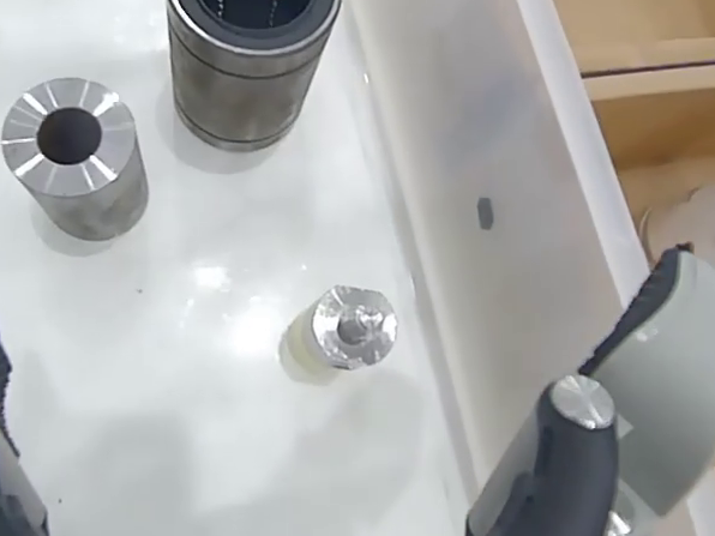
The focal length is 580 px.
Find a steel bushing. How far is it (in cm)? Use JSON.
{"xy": [70, 154], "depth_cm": 17.8}
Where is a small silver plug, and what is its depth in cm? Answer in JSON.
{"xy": [342, 330], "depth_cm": 16.4}
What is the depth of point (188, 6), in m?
0.16
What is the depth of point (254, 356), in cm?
20.6
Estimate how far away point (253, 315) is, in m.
0.21
